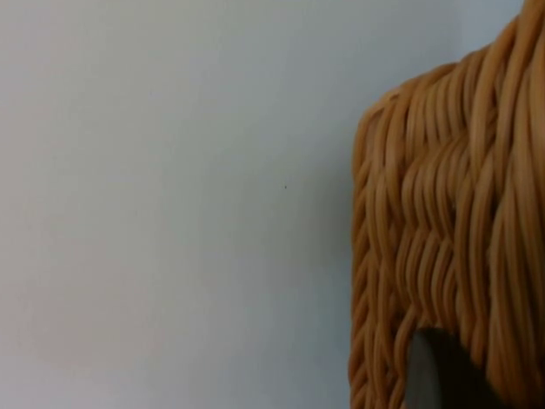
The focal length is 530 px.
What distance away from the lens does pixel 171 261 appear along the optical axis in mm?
222

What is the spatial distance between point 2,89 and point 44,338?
0.087m

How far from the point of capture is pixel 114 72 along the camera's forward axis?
0.658 ft

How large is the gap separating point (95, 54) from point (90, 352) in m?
0.111

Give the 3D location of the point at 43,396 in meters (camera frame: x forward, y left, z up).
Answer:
(0.194, 0.083, -0.070)

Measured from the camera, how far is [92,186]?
19.9 cm

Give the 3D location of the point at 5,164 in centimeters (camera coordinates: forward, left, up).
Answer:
(17.8, 8.8, 1.3)

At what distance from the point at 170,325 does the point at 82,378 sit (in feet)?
0.127

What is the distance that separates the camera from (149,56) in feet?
0.684

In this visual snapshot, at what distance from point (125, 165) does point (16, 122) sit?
0.041 m

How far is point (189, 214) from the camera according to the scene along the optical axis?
0.224 meters

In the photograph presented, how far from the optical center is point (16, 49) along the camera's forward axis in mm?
177

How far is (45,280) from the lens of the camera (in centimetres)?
19.1

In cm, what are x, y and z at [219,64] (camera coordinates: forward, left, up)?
(22.0, 2.2, 5.7)

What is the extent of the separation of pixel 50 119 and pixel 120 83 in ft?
0.097

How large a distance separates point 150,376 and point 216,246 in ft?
0.196

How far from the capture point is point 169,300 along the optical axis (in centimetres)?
22.2

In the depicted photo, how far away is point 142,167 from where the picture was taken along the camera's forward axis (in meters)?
0.211
